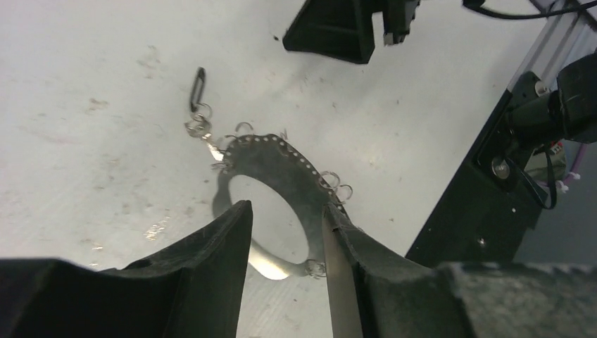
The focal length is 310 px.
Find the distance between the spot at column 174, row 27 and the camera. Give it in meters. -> 0.329m
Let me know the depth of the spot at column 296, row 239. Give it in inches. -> 12.6in
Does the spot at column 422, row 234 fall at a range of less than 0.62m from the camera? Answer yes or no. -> yes
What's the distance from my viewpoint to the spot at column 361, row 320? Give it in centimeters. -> 6.2cm
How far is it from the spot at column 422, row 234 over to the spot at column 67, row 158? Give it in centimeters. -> 38.0cm
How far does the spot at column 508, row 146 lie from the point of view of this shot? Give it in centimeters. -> 41.8cm
